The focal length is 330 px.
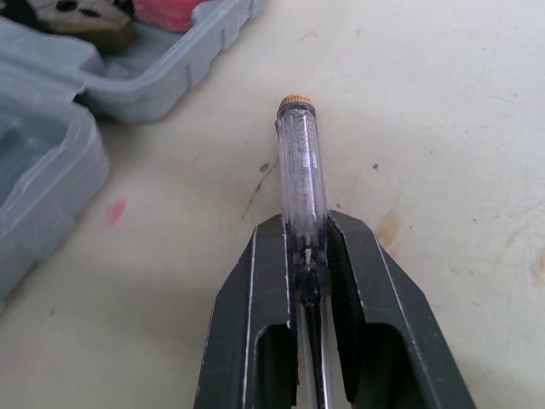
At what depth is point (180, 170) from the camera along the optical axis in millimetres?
108

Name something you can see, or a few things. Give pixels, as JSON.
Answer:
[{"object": "clear-handled screwdriver", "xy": [298, 163]}]

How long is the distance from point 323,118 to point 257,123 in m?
0.024

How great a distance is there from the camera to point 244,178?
0.355ft

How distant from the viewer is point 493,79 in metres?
0.131

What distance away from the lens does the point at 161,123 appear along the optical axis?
0.117 metres

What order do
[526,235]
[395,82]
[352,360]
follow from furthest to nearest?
[395,82], [526,235], [352,360]

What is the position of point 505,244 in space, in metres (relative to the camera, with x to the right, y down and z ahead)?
(0.069, 0.012, 0.097)

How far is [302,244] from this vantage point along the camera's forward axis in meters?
0.090

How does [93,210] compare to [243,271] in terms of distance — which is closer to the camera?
[243,271]

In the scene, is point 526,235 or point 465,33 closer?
point 526,235

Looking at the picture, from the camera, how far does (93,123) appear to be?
95 mm

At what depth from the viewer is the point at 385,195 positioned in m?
0.105

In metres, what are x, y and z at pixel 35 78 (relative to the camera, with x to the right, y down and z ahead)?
(-0.073, -0.038, 0.102)

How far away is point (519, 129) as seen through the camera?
4.66 inches

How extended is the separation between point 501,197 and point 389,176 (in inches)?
1.42

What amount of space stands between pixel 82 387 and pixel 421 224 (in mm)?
100

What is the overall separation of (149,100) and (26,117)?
3.6 centimetres
